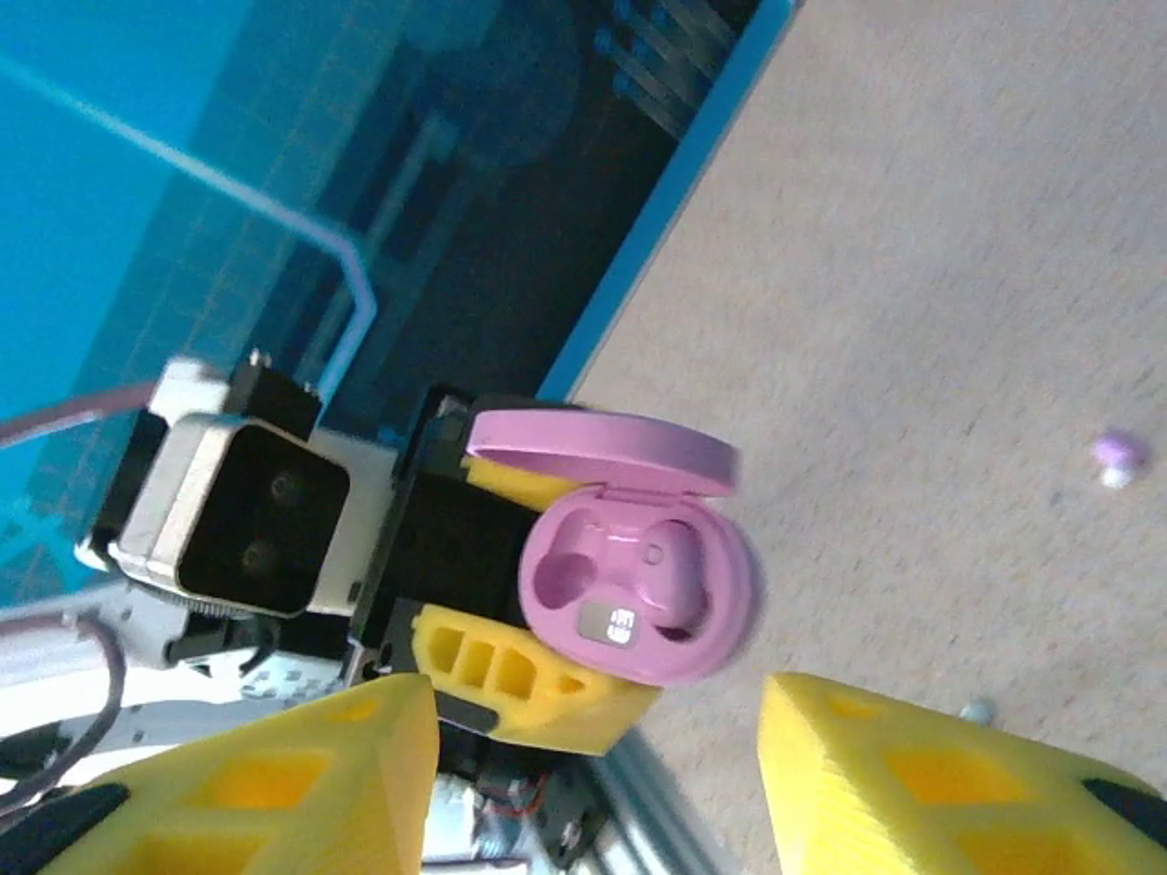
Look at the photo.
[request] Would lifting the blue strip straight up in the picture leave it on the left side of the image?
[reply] no
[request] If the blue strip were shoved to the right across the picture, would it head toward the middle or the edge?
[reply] the edge
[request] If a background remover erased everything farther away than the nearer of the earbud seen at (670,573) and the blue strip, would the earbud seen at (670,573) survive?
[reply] yes
